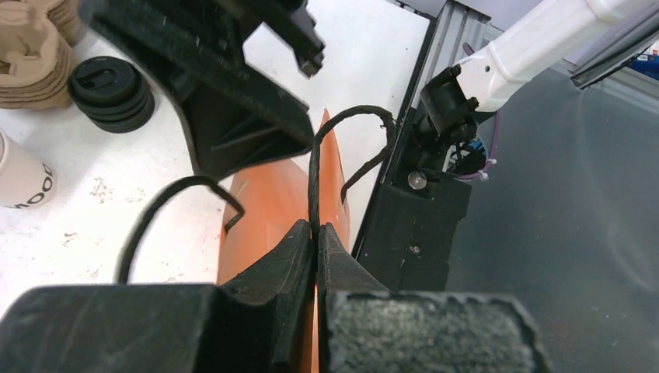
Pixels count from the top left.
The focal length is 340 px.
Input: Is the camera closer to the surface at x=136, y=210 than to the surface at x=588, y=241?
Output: yes
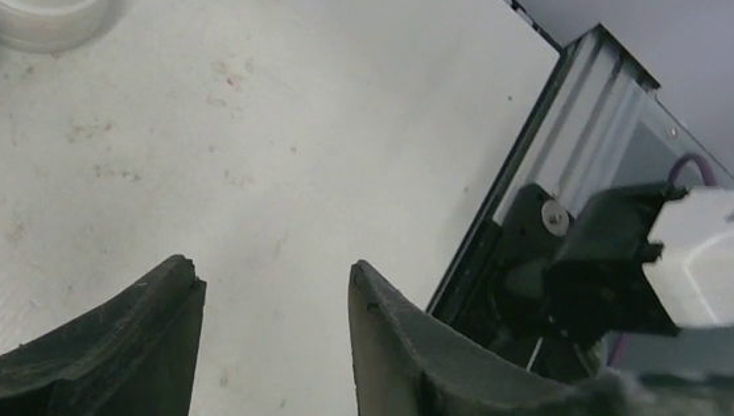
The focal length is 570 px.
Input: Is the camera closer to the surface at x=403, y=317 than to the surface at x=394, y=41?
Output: yes
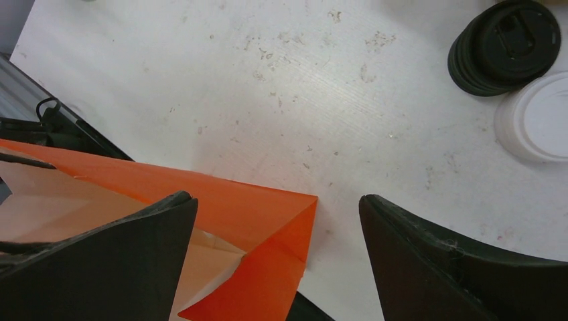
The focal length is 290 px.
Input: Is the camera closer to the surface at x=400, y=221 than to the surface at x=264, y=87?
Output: yes
